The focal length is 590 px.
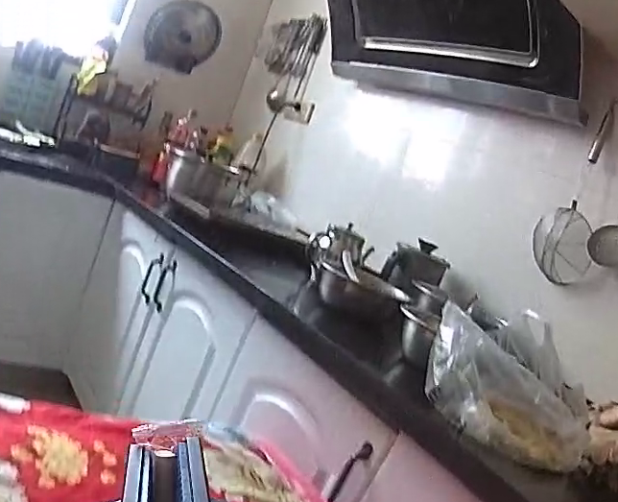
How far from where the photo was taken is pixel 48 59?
189.8cm

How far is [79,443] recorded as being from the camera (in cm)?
57.2

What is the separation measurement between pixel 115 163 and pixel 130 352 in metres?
0.763

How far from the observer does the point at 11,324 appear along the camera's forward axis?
1575 mm

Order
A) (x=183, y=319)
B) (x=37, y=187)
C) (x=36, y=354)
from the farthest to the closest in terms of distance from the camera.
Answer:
(x=36, y=354), (x=37, y=187), (x=183, y=319)

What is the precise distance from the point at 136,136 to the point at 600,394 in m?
1.701

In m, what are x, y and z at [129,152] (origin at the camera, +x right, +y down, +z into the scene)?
(-0.622, -0.359, 2.013)

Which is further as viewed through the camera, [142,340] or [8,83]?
[8,83]

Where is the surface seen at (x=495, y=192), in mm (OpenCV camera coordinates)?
(449, -145, 1361)

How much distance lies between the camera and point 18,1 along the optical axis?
183.2 cm

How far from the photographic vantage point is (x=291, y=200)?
196.1 cm

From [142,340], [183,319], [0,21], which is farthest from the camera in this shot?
[0,21]

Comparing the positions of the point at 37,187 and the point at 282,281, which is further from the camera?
the point at 37,187

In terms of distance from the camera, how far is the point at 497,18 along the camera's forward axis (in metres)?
1.247

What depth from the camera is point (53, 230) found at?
61.46 inches

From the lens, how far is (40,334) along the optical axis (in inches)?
64.55

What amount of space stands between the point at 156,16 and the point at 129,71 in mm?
241

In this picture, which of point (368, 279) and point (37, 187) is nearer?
point (368, 279)

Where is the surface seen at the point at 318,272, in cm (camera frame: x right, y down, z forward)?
(1.7, 3.9, 111.6)

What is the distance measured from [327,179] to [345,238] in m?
0.621

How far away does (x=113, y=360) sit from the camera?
1.455 meters

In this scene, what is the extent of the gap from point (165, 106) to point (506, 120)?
1.311 metres

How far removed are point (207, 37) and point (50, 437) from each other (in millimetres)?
1925
